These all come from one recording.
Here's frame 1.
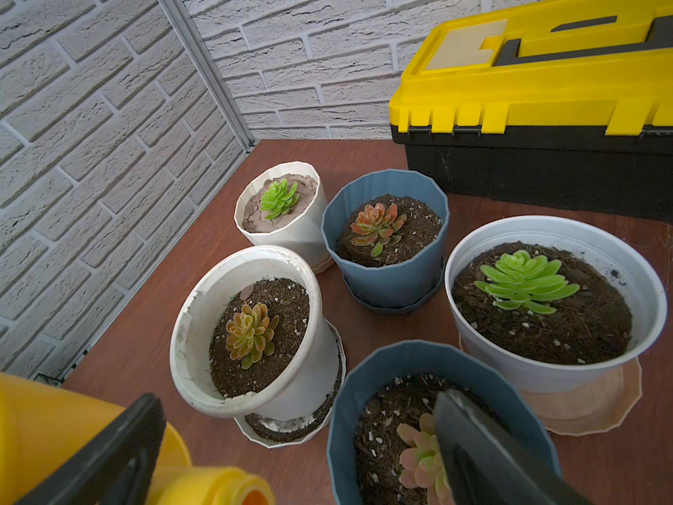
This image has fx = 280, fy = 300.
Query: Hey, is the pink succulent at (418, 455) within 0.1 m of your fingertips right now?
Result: No.
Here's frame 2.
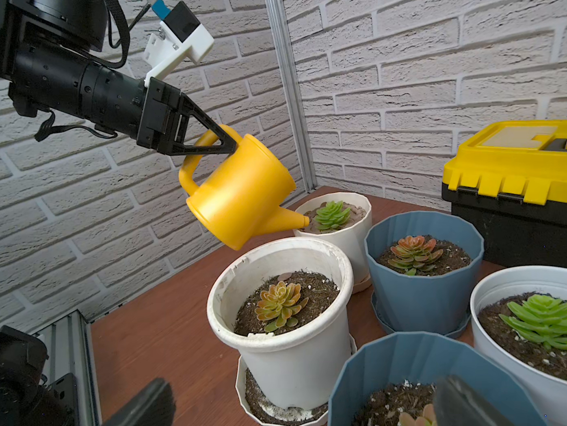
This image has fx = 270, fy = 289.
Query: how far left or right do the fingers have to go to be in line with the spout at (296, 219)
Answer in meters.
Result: left 0.017
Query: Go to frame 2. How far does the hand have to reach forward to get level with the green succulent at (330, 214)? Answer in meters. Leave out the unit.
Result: 0.361
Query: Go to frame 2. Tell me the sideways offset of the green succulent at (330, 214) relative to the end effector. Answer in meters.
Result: right 0.038
